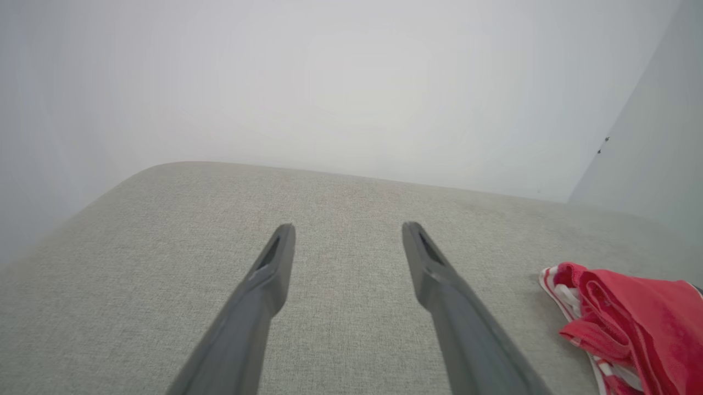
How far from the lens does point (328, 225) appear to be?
35.2 centimetres

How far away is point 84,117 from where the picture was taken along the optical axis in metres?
0.60

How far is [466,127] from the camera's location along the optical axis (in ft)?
2.17

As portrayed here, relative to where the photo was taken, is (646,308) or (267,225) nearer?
(646,308)

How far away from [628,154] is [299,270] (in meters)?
0.95

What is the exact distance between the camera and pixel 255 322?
2.67 inches

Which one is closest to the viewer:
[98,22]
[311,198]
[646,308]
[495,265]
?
[646,308]

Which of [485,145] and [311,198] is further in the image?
[485,145]

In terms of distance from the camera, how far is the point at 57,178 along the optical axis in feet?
2.16

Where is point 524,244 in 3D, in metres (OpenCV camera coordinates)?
(0.240, 0.080, 0.368)

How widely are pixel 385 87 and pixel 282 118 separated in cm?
24.5

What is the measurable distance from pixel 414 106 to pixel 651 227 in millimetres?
546

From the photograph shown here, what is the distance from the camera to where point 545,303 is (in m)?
0.28

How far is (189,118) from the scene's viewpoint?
613 millimetres

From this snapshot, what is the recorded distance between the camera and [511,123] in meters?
0.67

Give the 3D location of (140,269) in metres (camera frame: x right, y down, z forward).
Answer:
(-0.208, 0.083, 0.265)

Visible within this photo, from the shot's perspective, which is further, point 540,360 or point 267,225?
point 267,225

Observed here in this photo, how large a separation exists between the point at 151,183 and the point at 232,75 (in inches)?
11.22

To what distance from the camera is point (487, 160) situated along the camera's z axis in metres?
0.71

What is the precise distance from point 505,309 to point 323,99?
516 mm

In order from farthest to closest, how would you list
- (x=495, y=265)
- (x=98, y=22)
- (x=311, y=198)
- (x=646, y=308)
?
(x=98, y=22)
(x=311, y=198)
(x=495, y=265)
(x=646, y=308)

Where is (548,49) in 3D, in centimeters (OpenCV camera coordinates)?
(44.0, -30.5, 58.6)

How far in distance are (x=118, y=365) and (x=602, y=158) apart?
103.7 centimetres
